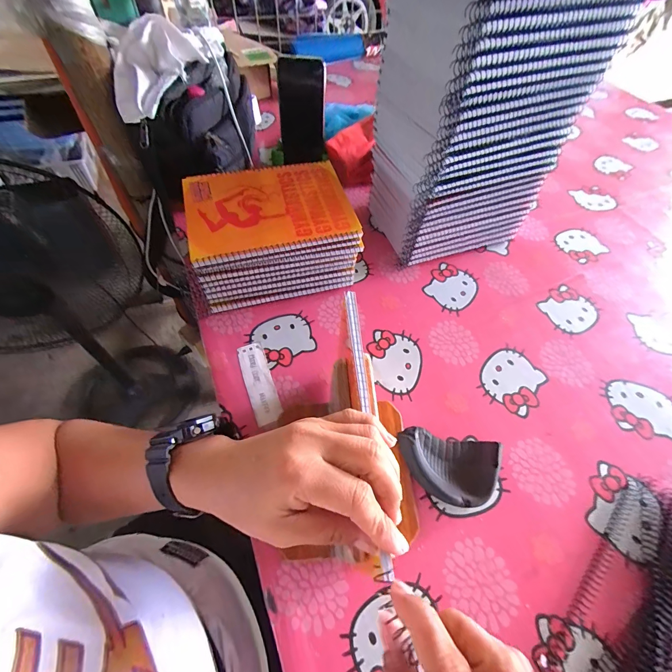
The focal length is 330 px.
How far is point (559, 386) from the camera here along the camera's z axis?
40.8cm

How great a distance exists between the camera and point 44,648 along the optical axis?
0.544 feet

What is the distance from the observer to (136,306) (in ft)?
4.91

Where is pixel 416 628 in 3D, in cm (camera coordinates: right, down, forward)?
(3.5, 12.9, 14.6)

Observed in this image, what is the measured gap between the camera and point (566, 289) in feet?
1.62

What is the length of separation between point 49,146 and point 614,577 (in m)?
2.29

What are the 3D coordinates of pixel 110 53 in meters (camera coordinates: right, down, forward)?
(-0.299, -0.374, 0.440)

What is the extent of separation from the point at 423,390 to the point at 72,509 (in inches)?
13.79

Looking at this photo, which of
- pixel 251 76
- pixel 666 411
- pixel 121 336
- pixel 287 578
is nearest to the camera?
pixel 287 578

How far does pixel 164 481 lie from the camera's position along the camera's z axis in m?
0.22

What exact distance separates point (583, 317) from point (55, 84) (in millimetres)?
1462

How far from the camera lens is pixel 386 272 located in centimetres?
50.8

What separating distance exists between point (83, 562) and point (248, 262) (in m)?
0.30

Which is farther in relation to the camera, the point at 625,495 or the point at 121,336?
the point at 121,336

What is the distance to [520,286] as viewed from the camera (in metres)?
0.49

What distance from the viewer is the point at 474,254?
1.745 feet

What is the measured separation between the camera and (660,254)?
549 mm

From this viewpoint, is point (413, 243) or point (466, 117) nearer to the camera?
point (466, 117)

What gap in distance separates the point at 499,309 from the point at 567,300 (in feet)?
0.35

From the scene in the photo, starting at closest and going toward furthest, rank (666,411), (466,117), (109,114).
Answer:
(466,117) < (666,411) < (109,114)

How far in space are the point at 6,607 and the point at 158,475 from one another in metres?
0.08

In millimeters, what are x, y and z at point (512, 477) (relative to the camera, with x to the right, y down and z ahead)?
(186, 149, 351)

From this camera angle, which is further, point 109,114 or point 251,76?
point 251,76
